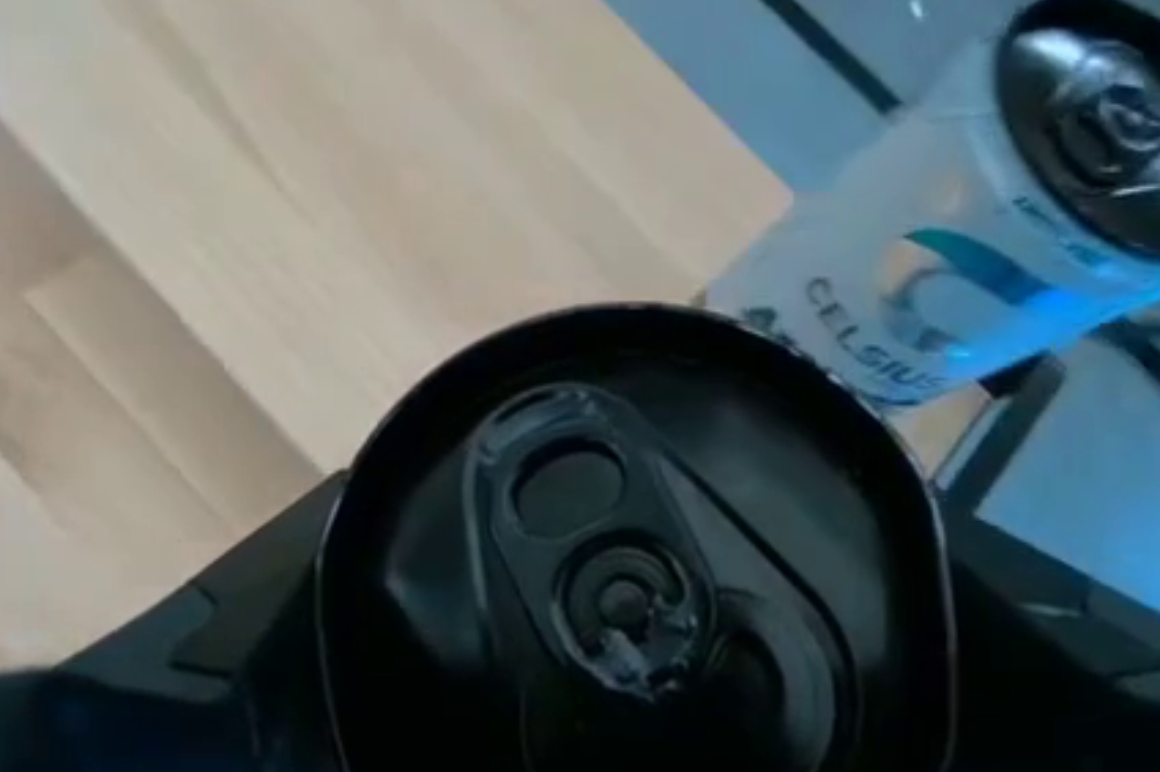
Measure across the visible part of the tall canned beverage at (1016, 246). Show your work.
True size ≈ 5.1 cm
Opposite edges: (901, 118), (1091, 330)
Size in the image = √((1091 − 901)² + (330 − 118)²) = 285 px
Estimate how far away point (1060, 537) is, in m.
1.529
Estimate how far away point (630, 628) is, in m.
0.070
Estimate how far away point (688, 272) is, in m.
0.302
